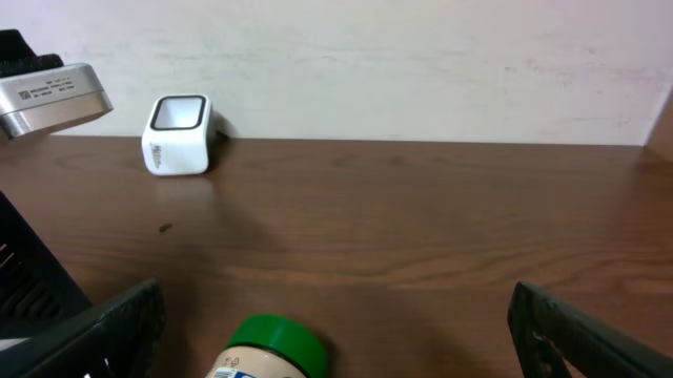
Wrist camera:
- Which is farther away in this picture, point 591,270 or point 207,348?
[1] point 591,270
[2] point 207,348
- 1
- Tell me the distance from the viewpoint to point 155,195.
[1] 90.7 inches
[2] 17.9 inches
[3] 52.8 inches
[4] 30.8 inches
- 2
- Quick check: how far is point 94,17 from point 663,133?
[1] 10.6 inches
[2] 16.1 inches
[3] 24.6 inches
[4] 37.4 inches
- 4
- What distance is point 94,17 from the camera at?
[1] 12.2 inches
[2] 20.6 inches
[3] 34.7 inches
- 2
- For this image, is point 663,133 less than 40 inches away from the camera?
[1] Yes
[2] No
- 1
